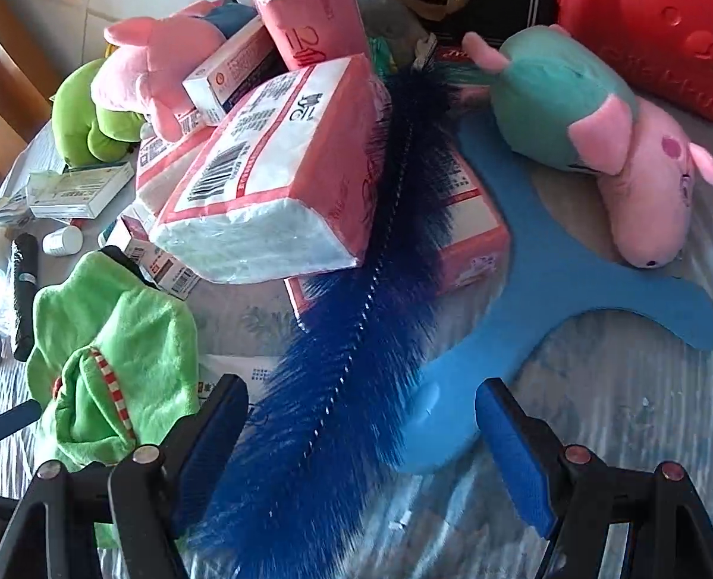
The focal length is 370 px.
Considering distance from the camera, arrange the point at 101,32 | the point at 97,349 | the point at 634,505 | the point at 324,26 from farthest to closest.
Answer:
the point at 101,32 → the point at 97,349 → the point at 324,26 → the point at 634,505

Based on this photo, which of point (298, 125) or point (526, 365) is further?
point (526, 365)

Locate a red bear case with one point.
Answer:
(685, 19)

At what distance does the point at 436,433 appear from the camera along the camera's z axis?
17.8 centimetres

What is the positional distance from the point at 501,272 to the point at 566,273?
1.68 inches

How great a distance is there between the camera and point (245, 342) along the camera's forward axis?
226 mm

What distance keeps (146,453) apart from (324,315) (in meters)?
0.096

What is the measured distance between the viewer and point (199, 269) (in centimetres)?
16.5

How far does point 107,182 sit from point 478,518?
39.6cm

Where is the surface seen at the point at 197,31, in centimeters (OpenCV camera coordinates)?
(-11.3, -18.3, 19.5)

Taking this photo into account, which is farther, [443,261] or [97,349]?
[97,349]

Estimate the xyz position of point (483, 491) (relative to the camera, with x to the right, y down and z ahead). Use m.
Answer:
(0.069, 0.112, 0.171)

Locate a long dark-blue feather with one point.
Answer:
(335, 358)

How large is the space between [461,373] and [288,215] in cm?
12.5

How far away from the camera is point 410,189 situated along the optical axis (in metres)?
0.176

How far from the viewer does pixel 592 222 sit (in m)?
0.216

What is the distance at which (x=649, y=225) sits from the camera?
6.89 inches

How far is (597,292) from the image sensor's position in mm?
189

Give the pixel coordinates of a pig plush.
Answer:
(597, 132)

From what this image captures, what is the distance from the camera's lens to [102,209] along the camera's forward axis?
280 mm
